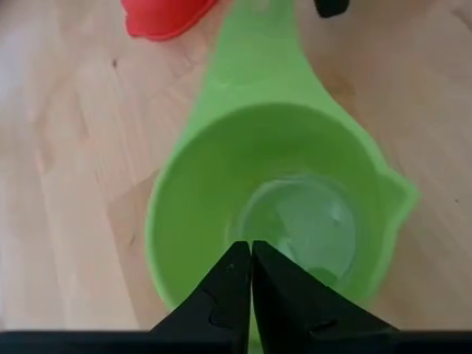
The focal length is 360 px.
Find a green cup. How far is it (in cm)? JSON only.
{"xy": [278, 177], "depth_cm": 14.5}
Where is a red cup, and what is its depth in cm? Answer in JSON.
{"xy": [159, 18], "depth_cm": 20.0}
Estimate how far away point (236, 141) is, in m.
0.134
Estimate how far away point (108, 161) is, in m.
0.209
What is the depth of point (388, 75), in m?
0.146
